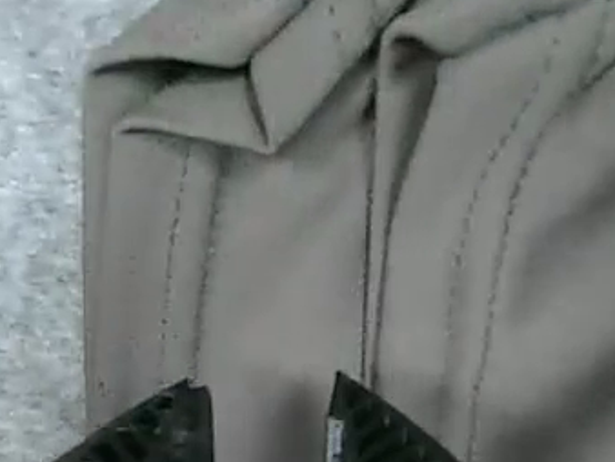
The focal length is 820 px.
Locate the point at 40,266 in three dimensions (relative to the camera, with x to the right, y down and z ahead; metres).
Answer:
(-0.044, 0.006, 0.134)

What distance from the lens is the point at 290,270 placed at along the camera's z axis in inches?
5.22

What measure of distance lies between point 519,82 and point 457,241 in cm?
2.5

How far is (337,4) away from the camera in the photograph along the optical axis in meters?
0.115

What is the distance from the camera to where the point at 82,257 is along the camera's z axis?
133 mm

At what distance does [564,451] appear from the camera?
14.3cm

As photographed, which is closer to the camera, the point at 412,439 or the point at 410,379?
the point at 412,439

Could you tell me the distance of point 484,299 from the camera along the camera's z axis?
133mm

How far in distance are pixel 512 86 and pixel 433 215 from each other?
22 mm

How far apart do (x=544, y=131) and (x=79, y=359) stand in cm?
8.4

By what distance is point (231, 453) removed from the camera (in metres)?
0.146

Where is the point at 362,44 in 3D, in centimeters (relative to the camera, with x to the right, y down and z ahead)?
(0.8, -2.5, 11.6)

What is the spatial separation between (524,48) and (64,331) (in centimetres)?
8.5

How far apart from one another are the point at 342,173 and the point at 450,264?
0.022 meters

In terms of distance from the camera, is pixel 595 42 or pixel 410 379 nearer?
pixel 595 42

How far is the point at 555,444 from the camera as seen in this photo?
5.62 inches

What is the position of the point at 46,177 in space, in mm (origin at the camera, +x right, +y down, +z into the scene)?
(-40, -8, 128)

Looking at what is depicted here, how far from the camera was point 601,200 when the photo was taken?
12.5cm

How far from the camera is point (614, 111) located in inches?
4.73
